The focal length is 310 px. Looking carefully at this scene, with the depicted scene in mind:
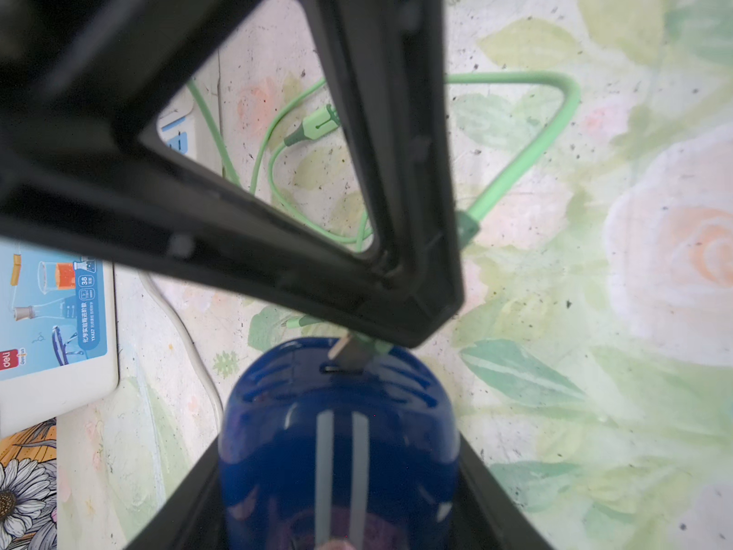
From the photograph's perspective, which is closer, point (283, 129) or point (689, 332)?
point (689, 332)

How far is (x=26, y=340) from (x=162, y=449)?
0.16 meters

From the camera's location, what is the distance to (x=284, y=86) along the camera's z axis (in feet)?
0.72

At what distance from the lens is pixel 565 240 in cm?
15.1

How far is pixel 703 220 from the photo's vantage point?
0.13 meters

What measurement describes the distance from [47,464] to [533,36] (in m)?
0.79

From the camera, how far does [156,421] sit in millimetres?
316

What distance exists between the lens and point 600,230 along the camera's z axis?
0.14m

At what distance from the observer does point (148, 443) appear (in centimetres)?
32.5

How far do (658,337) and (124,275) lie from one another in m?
0.45

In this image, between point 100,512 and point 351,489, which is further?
point 100,512

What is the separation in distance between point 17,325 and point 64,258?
0.07 meters

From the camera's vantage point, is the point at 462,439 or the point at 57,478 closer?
the point at 462,439

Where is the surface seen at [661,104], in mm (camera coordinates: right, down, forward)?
(119, -65, 134)

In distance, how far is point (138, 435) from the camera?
33.5 centimetres

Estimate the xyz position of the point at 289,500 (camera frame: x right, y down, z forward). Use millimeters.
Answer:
(-16, 42, 62)

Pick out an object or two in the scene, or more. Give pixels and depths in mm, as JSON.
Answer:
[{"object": "electric shaver", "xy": [338, 428], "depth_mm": 60}]

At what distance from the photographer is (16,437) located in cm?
43.6
